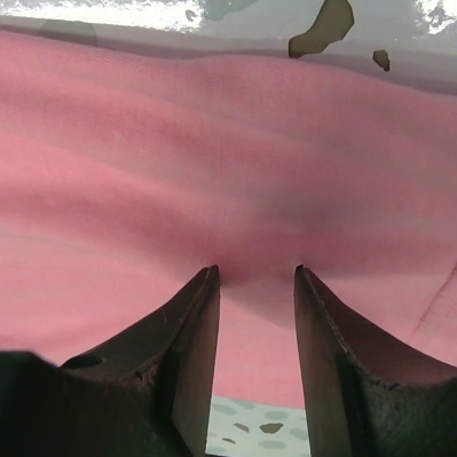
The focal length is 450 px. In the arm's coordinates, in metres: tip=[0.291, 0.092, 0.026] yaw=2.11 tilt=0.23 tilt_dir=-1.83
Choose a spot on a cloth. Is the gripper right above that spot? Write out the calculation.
Cloth: at (65, 179)
Spot straight below the gripper: (260, 256)
Error right in the picture: about -0.067 m
Error up in the picture: about 0.023 m
Picture right, in the arm's axes = (cos(yaw), sin(yaw)) = (cos(2.11), sin(2.11)) = (-0.513, 0.858)
Picture up, in the arm's axes = (-sin(yaw), cos(yaw)) = (-0.858, -0.513)
Move = error right * picture right + error up * picture up = -0.067 * (-0.513, 0.858) + 0.023 * (-0.858, -0.513) = (0.015, -0.069) m
New position = tip + move = (0.291, 0.092) + (0.015, -0.069) = (0.306, 0.023) m
Length of the move = sqrt(0.015^2 + (-0.069)^2) = 0.071 m
Lined up (within 0.02 m)? 0.071 >= 0.02, so no
